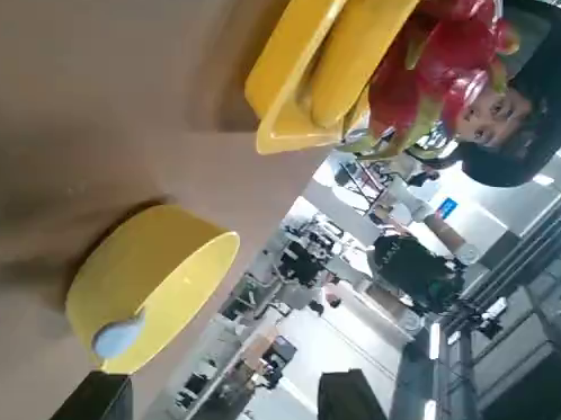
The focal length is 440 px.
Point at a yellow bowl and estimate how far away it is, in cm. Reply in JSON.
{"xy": [161, 264], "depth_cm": 22.1}
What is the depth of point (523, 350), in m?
5.340
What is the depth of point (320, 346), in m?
6.556
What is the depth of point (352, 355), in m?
6.609
